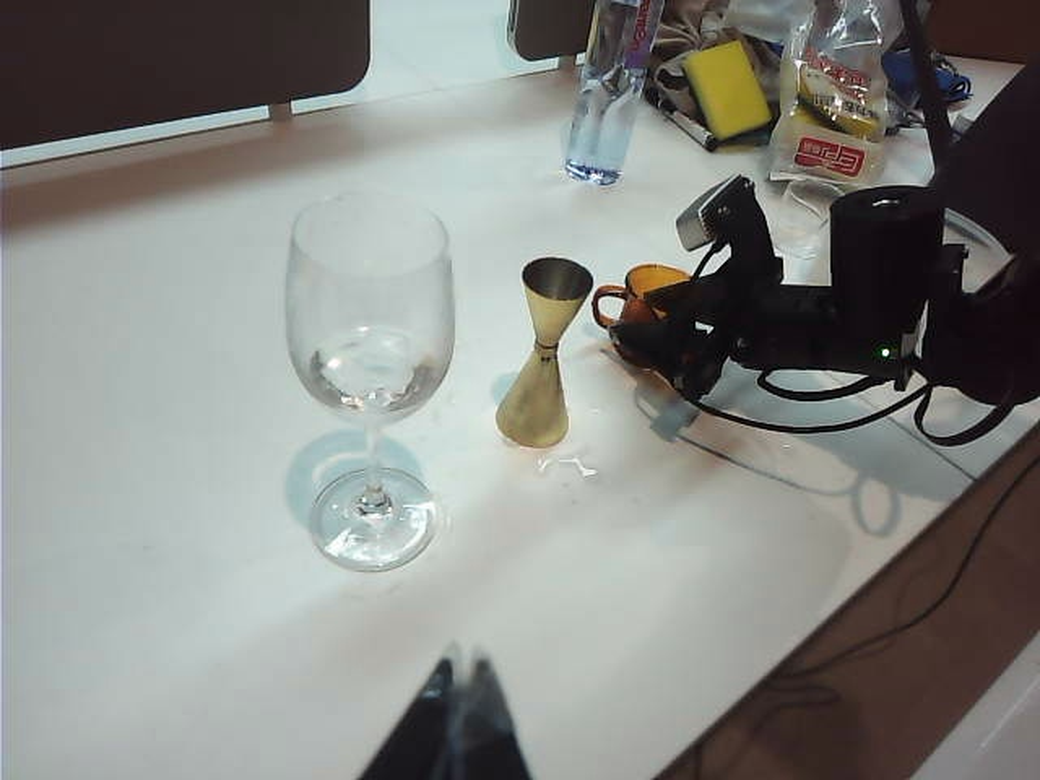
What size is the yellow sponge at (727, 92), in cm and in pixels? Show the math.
Actual size ≈ 10.3 cm
Endpoints: (709, 49), (744, 131)
Size in the image = √((744 − 709)² + (131 − 49)²) = 89 px
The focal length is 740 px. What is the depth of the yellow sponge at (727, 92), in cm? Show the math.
Depth = focal length × actual size ÷ size in the image = 740 × 10.3 ÷ 89 = 85.6 cm
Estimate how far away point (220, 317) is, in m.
0.55
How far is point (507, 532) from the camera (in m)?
0.45
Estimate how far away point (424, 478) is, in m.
0.47
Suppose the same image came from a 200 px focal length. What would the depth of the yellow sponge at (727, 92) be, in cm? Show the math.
Depth = focal length × actual size ÷ size in the image = 200 × 10.3 ÷ 89 = 23.1 cm
